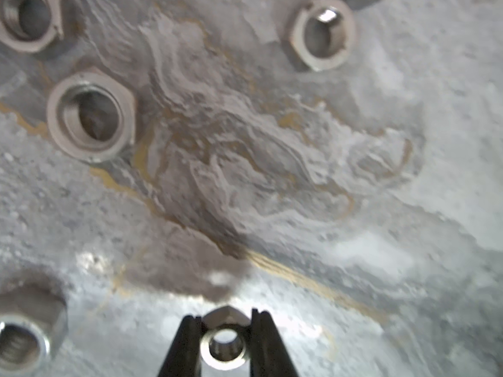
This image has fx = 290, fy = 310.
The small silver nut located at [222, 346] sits 0.8 cm from the gripper's fingertips.
